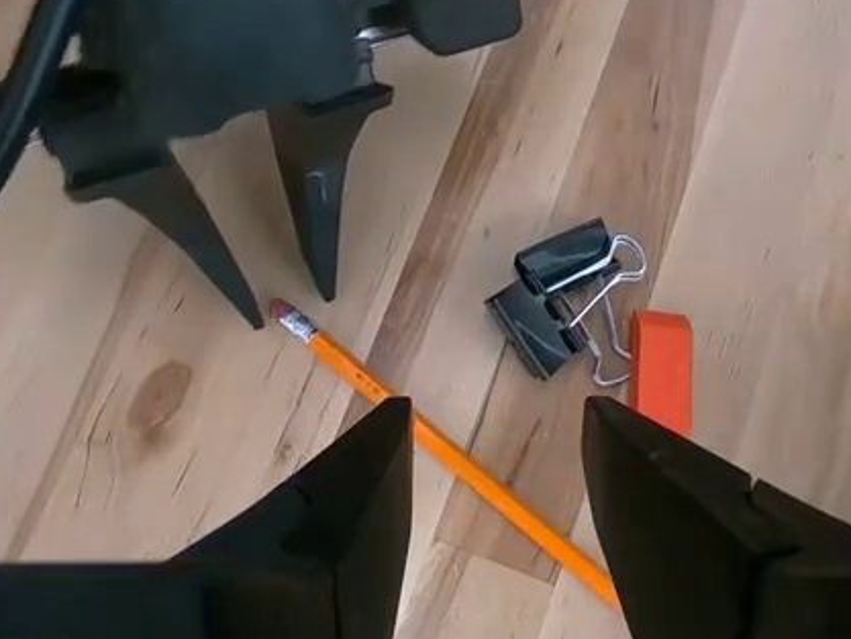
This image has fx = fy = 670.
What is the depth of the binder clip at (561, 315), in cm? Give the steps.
Physical span ~ 5.2 cm
Opposite edges: (550, 376), (577, 227)
Span in pixels = sqrt((577 - 550)**2 + (376 - 227)**2) = 151 px
Depth = focal length * physical span / span in pixels = 670 * 5.2 / 151 = 23.1 cm
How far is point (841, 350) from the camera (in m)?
0.24
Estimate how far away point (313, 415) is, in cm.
23.8
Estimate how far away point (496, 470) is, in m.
0.23
